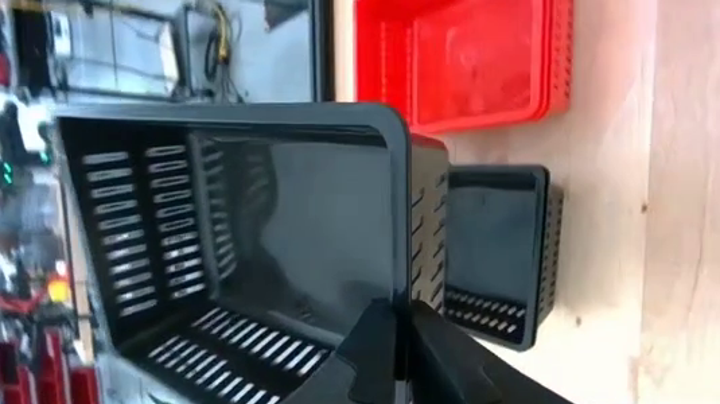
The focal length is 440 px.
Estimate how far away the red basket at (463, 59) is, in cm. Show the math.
True size ≈ 15.1 cm
Edge pixels: (357, 67), (569, 67)
Size in pixels = 569 - 357 = 212 px
Distance from the camera = focal length × true size / size in pixels = 440 × 15.1 / 212 = 31.3 cm
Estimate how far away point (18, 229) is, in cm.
287.0
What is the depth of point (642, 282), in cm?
26.0
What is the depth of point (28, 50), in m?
2.726
